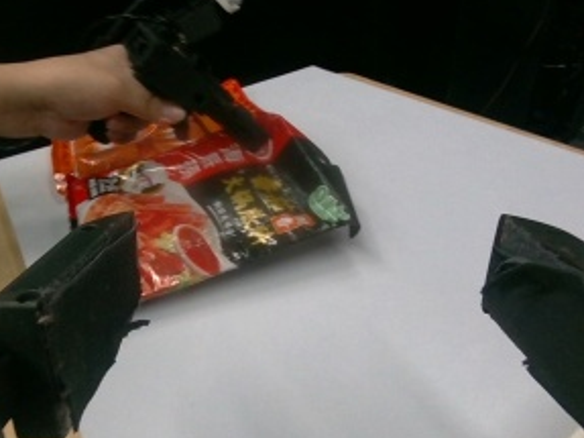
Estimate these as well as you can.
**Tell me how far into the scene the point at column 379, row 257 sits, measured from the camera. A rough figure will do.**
35 centimetres

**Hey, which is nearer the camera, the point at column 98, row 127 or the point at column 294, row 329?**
The point at column 294, row 329

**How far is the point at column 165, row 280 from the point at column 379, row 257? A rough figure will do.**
16 centimetres

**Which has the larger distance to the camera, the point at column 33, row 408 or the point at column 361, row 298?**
The point at column 361, row 298

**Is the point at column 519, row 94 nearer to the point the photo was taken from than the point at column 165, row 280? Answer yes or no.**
No

